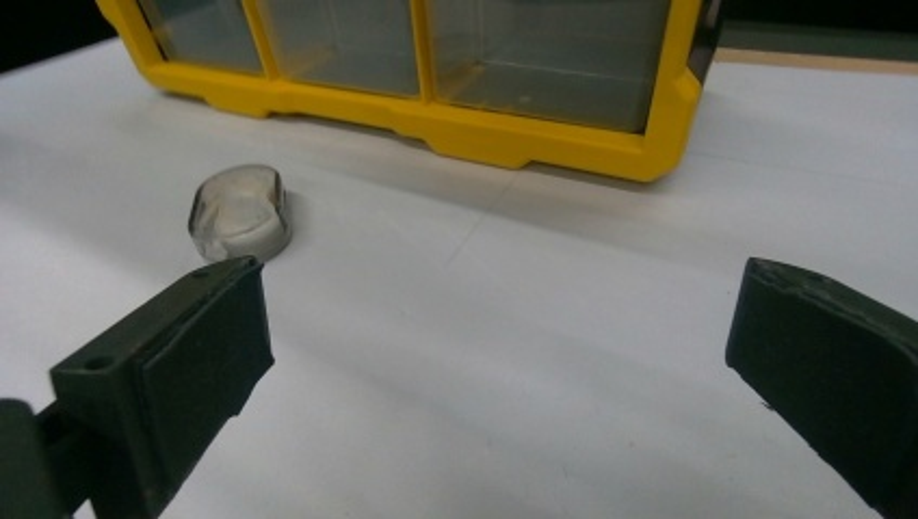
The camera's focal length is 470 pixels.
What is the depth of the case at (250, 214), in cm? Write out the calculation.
True size ≈ 4.4 cm
Edge pixels: (191, 214), (284, 214)
Apparent size = 284 − 191 = 93 px
Depth = focal length × true size ÷ apparent size = 470 × 4.4 ÷ 93 = 22.2 cm
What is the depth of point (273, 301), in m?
0.189
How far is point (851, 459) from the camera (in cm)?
6.9
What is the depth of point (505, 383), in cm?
15.3
